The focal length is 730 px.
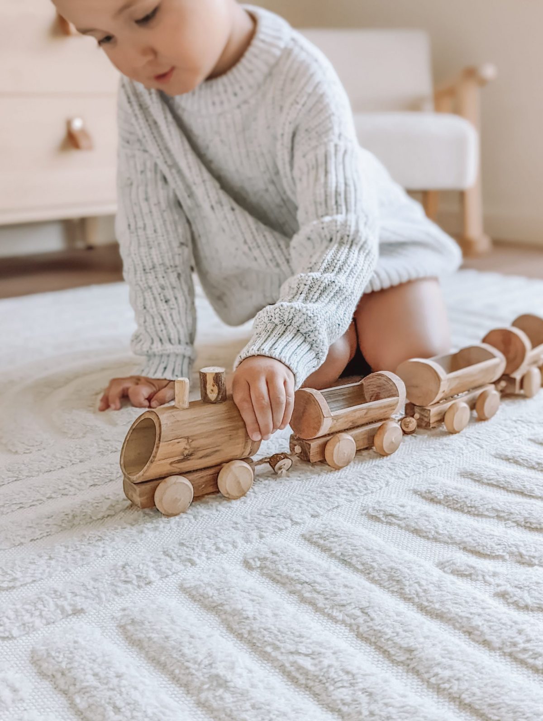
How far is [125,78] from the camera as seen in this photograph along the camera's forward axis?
2.68 feet

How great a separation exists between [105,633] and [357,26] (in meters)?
2.23

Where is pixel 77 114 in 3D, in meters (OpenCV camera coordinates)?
(-0.37, -0.47, 1.39)

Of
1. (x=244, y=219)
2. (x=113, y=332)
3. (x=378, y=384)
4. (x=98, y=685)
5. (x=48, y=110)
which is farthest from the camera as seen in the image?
(x=48, y=110)

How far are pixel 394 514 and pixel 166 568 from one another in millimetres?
159

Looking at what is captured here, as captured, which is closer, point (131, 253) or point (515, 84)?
point (131, 253)

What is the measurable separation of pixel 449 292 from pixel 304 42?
1.94 feet

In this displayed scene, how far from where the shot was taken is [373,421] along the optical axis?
60cm

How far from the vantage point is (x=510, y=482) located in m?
0.54

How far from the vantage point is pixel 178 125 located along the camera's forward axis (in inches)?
31.6

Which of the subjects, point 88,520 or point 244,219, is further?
point 244,219

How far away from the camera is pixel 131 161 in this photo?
81 centimetres

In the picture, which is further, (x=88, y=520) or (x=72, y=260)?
(x=72, y=260)

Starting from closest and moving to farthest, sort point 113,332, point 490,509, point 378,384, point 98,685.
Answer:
point 98,685 < point 490,509 < point 378,384 < point 113,332

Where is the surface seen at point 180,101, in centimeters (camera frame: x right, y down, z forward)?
(-10, -28, 78)

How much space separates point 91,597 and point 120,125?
573 millimetres

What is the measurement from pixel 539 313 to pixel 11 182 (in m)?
0.94

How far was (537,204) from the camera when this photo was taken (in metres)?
1.88

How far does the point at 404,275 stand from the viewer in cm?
78

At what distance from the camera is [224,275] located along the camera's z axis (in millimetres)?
872

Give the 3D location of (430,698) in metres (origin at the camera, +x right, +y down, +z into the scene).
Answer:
(0.07, 0.16, 0.33)

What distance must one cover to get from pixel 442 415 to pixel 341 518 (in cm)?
19

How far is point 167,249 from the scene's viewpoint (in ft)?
2.63
